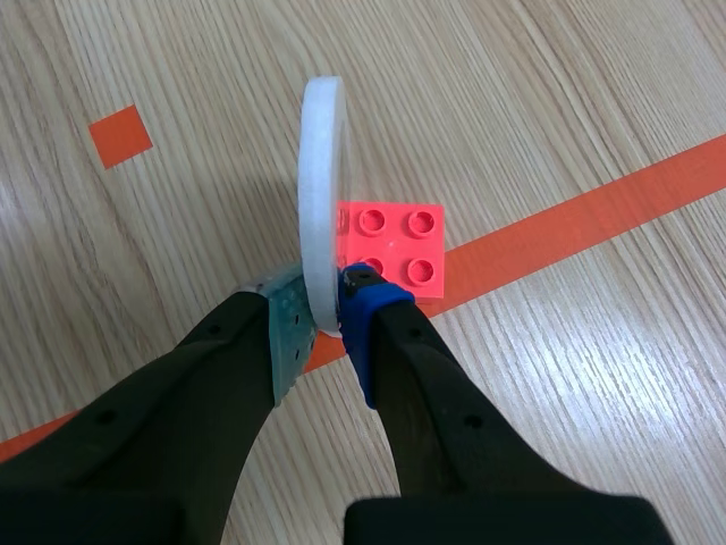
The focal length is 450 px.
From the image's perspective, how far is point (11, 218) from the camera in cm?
16.7

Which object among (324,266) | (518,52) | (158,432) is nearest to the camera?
(158,432)

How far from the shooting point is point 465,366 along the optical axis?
0.16m

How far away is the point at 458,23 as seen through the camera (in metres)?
0.19

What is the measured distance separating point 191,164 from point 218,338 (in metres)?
0.11

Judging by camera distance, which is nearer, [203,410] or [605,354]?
[203,410]

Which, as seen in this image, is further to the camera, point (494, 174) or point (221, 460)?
point (494, 174)

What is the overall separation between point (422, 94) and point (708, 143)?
120 millimetres

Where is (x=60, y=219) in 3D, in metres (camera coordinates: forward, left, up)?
(0.167, 0.118, 0.019)

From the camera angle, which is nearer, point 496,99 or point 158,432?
point 158,432

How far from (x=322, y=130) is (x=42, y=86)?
0.521 feet

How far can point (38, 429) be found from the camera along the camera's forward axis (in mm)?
153

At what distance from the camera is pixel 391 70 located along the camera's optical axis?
0.598 feet

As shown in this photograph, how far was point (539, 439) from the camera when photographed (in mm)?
157

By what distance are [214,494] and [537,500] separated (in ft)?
0.21

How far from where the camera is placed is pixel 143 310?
0.16m

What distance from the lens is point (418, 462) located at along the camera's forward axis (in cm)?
7.4

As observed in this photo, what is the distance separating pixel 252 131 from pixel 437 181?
2.99 inches

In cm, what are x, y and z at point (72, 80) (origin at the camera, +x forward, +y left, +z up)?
(17.8, 12.1, 7.8)

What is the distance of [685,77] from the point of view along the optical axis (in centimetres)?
18.5

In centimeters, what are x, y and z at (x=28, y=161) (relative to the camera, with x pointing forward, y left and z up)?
(17.1, 13.4, 4.3)

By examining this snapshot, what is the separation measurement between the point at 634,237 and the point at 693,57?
0.09 metres

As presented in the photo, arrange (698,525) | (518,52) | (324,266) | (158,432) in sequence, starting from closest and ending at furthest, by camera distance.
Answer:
(158,432)
(324,266)
(698,525)
(518,52)
